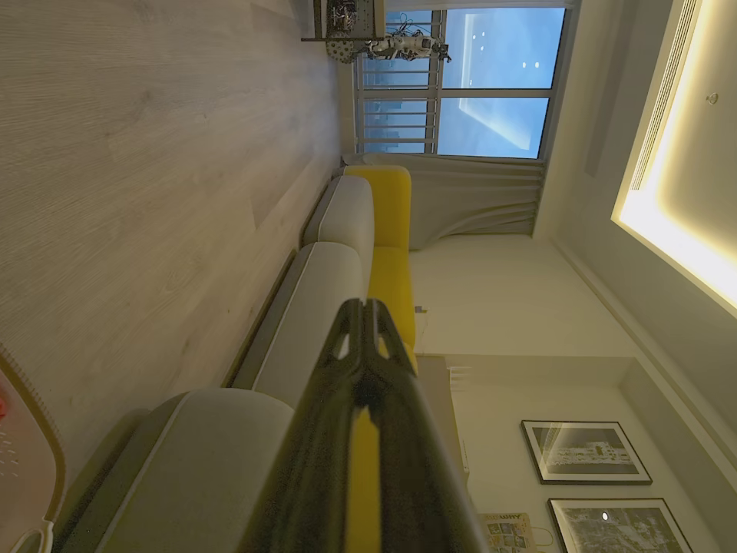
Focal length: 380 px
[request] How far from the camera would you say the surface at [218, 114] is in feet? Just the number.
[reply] 3.5
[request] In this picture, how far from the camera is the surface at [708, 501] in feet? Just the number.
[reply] 6.2
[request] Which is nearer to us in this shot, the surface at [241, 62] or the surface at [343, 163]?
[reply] surface at [241, 62]
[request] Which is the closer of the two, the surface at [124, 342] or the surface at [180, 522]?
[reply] surface at [180, 522]
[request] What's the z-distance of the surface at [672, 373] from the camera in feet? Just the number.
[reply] 7.9
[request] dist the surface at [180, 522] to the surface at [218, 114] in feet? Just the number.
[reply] 3.3
